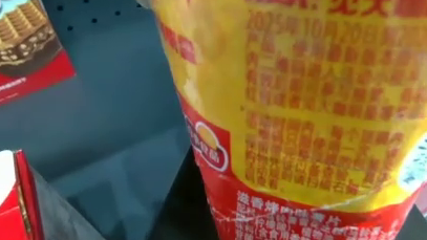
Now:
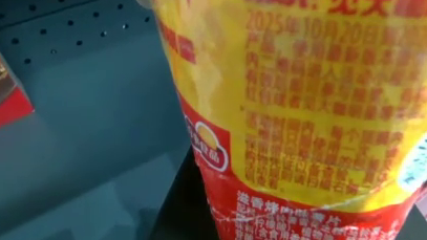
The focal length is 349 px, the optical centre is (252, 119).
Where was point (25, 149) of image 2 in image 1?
[67, 109]
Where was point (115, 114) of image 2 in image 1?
[150, 82]
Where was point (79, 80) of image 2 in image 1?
[116, 48]
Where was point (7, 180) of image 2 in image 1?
[51, 137]
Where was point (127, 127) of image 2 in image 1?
[161, 94]
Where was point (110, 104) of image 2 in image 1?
[146, 72]
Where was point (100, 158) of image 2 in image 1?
[136, 121]
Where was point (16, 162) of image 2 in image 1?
[59, 121]
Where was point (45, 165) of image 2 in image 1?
[85, 124]
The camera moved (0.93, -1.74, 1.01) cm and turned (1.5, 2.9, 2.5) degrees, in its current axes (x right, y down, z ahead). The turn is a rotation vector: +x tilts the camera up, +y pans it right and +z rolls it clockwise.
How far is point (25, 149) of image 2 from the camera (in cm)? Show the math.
Same point in image 1: (67, 109)
Lens distortion: small
Without the rotation = (67, 109) rotated by (-1.5, -2.9, -2.5) degrees = (44, 127)
Disparity in y = 127 − 149 = -22 px
Pixels from centre = 127 − 119 = 8 px
Depth = (focal length × move down − pixels from centre × move ahead) ÷ disparity = (349 × (-1.74) − 8 × 1.01) ÷ (-22) = (-607.26 − 8.08) ÷ (-22) = -615.34 ÷ (-22) = 28.0 cm
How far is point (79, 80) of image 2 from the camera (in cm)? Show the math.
Same point in image 1: (116, 48)
Lens distortion: small
Without the rotation = (116, 48) rotated by (-1.5, -2.9, -2.5) degrees = (93, 63)
Disparity in y = 63 − 80 = -17 px
Pixels from centre = 63 − 119 = -56 px
Depth = (focal length × move down − pixels from centre × move ahead) ÷ disparity = (349 × (-1.74) − (-56) × 1.01) ÷ (-17) = (-607.26 − (-56.56)) ÷ (-17) = -550.7 ÷ (-17) = 32.4 cm
